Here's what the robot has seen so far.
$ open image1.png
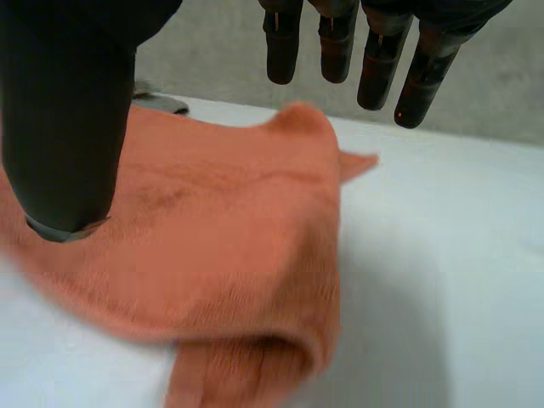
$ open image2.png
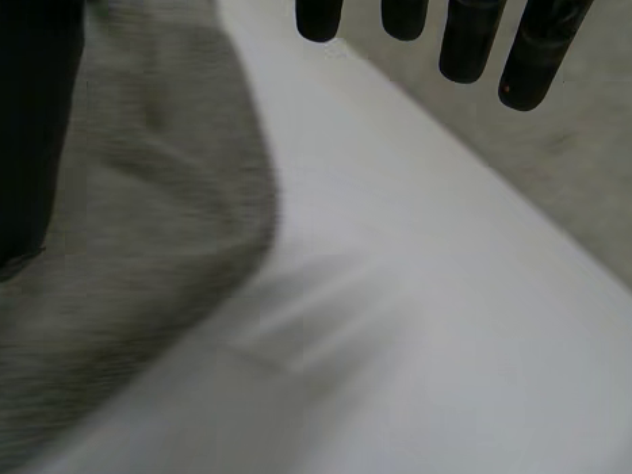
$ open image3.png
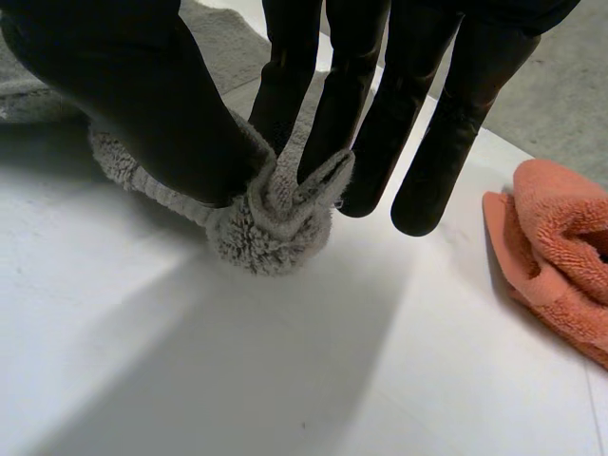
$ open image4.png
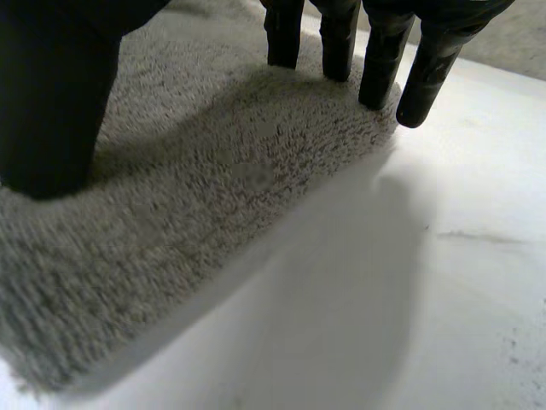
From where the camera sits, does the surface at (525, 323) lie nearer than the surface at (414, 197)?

Yes

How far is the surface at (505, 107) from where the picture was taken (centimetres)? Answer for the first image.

Estimated at 56.3cm.

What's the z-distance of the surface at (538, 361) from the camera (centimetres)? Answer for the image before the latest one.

Maybe 19.8cm.

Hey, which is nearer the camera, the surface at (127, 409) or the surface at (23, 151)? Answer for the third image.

It looks like the surface at (127, 409) is nearer.

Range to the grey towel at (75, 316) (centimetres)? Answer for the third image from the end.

Somewhere near 20.5cm.

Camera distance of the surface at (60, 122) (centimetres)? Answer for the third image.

Somewhere near 19.1cm.

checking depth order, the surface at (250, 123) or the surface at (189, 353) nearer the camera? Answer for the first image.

The surface at (189, 353) sits closer.

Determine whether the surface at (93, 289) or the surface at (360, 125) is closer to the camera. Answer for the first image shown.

The surface at (93, 289) is in front.

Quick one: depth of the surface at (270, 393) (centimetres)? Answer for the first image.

Depth: 15.5cm.

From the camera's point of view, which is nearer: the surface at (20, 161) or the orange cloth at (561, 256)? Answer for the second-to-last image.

Closer: the surface at (20, 161)

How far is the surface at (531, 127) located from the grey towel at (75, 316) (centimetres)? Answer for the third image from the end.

Approximately 57.3cm.

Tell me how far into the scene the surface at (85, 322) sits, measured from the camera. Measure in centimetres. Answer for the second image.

Estimated at 20.5cm.

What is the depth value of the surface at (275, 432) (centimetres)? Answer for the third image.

Looks like 12.0cm.

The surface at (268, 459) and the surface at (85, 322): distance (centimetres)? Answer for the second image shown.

I'd say 8.9cm.

